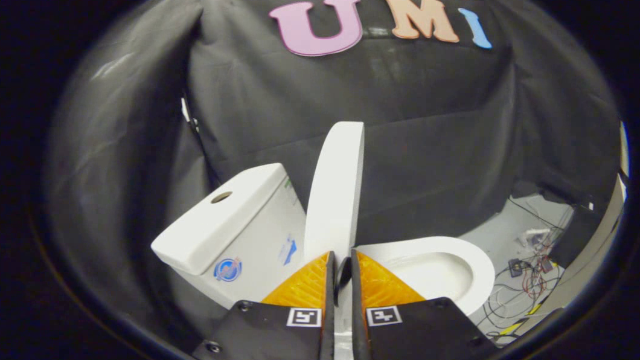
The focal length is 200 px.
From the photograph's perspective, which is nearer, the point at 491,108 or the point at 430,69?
the point at 430,69

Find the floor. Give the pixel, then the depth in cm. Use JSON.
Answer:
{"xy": [509, 225], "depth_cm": 68.7}

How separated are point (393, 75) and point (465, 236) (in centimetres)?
94.6

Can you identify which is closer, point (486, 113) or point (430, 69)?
point (430, 69)

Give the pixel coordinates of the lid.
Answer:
(336, 185)

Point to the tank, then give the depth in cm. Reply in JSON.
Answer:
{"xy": [227, 225], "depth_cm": 24.4}

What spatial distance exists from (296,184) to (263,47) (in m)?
0.573

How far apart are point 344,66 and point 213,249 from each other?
65.9 centimetres

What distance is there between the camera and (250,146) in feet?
2.054

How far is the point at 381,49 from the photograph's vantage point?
1.680 feet

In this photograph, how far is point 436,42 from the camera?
1.571 feet

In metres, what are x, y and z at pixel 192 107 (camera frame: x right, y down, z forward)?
(-0.444, -0.277, 0.529)

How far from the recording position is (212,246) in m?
0.213

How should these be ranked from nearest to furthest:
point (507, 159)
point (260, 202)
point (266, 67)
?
point (260, 202) → point (266, 67) → point (507, 159)

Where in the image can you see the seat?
(473, 254)

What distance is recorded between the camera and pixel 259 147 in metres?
0.632

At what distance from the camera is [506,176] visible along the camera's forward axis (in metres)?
0.749

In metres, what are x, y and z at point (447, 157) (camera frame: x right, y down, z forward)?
(0.531, -0.110, 0.704)

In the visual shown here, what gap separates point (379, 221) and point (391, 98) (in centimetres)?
56.6

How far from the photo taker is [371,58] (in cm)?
53.2

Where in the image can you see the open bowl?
(435, 273)

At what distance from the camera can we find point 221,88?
0.535 m
